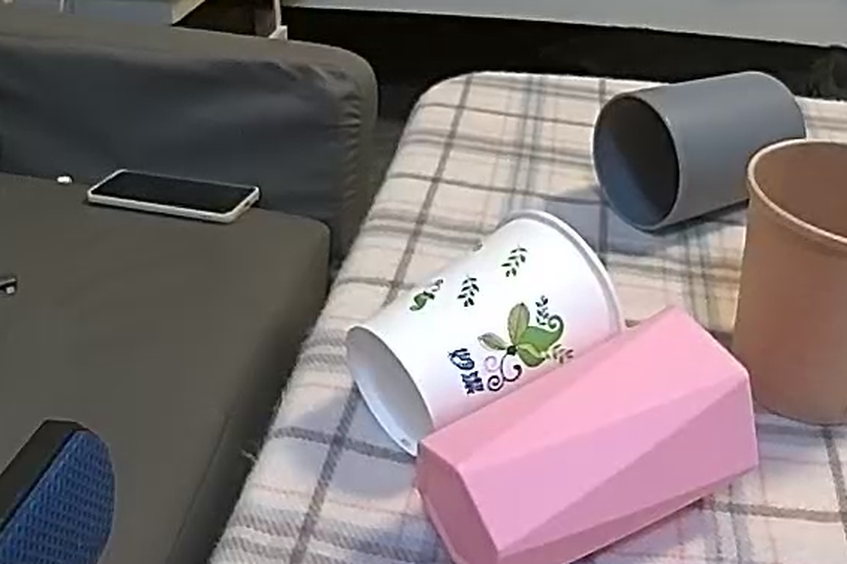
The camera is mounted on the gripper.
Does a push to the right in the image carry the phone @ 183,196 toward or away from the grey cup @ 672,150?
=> Toward
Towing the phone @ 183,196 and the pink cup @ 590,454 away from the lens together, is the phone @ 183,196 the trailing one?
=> No
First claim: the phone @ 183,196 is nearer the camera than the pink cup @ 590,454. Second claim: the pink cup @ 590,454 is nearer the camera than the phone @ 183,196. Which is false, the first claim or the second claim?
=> The first claim
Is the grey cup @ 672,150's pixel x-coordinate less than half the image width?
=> No
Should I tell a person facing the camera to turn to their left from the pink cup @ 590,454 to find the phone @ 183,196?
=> No
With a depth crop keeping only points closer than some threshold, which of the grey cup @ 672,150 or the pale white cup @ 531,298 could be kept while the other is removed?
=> The pale white cup
